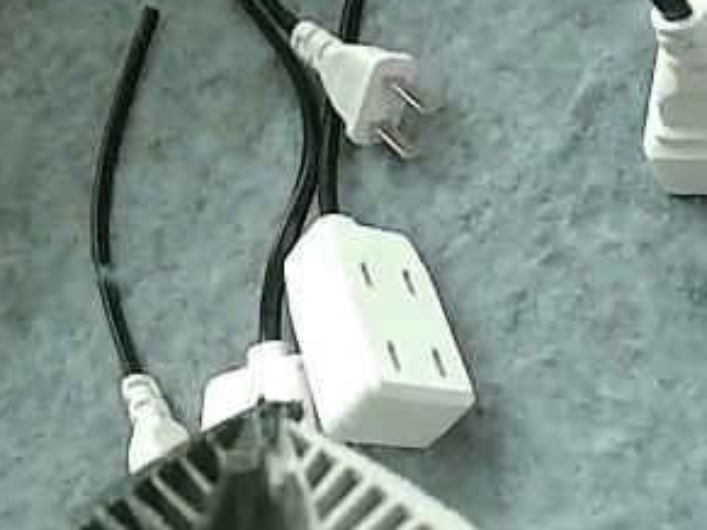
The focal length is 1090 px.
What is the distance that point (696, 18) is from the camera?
0.19 meters

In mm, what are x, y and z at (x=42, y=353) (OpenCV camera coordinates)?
(-88, 25, 307)

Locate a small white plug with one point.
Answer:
(251, 390)

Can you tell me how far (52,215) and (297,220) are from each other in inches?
3.71

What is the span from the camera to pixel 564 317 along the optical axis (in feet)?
0.79

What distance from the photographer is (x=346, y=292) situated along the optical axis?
0.758 feet

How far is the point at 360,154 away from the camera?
28.2cm

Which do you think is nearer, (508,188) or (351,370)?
(351,370)

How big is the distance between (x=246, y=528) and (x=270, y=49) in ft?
0.69

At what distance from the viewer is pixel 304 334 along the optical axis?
0.24 metres

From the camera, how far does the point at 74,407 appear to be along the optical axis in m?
0.29

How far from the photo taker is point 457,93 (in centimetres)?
27.6

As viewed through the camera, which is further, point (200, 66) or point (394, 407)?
point (200, 66)

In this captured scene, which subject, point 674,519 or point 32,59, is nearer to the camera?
point 674,519

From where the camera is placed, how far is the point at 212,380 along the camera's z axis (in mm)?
277

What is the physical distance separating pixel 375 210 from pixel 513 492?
79 millimetres

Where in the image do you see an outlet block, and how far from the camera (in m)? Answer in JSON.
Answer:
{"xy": [380, 329], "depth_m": 0.227}

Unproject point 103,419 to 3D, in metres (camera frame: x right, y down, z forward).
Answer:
(-0.066, 0.041, 0.288)

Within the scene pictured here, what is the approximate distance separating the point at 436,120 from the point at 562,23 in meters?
0.04
